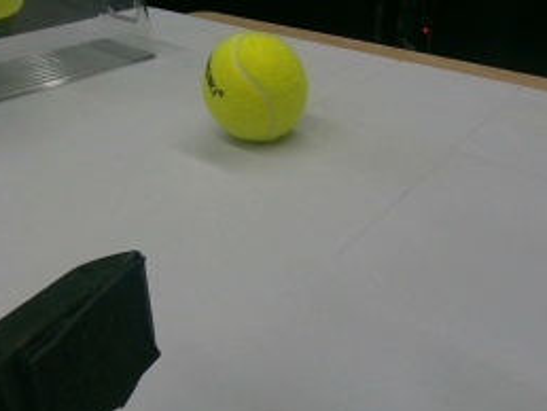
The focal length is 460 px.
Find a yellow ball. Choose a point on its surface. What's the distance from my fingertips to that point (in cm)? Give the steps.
Where the fingertips would meet: pixel (374, 280), depth ≈ 11.2 cm
Yellow ball: pixel (253, 79), depth ≈ 26.3 cm
Forward = object depth − fingertip depth = 26.3 − 11.2 = 15.1 cm
Right of the fingertips ≈ -5.7 cm
Down from the fingertips ≈ -10.6 cm
Total distance = √(forward² + right² + down²) = √(15.1² + (-5.7)² + (-10.6)²) = 19.3 cm
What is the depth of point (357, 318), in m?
0.186
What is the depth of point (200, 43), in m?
0.488
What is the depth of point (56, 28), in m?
0.367
